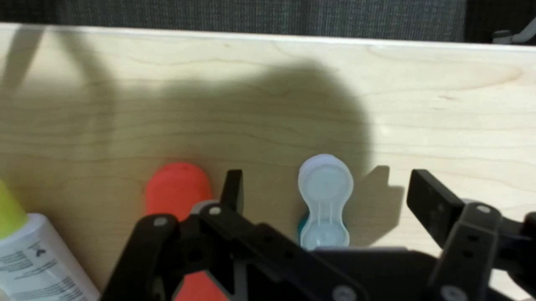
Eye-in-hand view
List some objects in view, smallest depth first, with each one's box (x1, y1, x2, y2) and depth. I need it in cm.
red plastic object: [145, 163, 227, 301], 16.2 cm
white bottle: [0, 180, 100, 301], 16.7 cm

